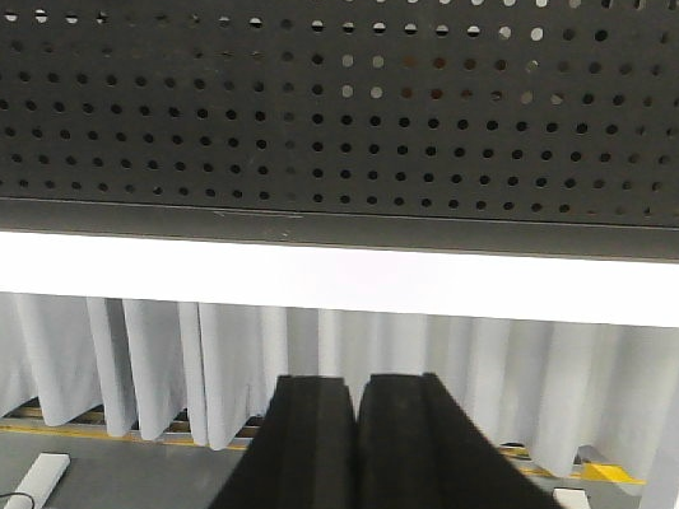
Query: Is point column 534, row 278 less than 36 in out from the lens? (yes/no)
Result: Yes
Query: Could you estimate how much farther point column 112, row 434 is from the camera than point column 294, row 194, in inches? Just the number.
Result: 40.7
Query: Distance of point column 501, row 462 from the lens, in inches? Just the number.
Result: 3.4
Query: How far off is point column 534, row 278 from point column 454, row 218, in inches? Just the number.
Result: 2.4
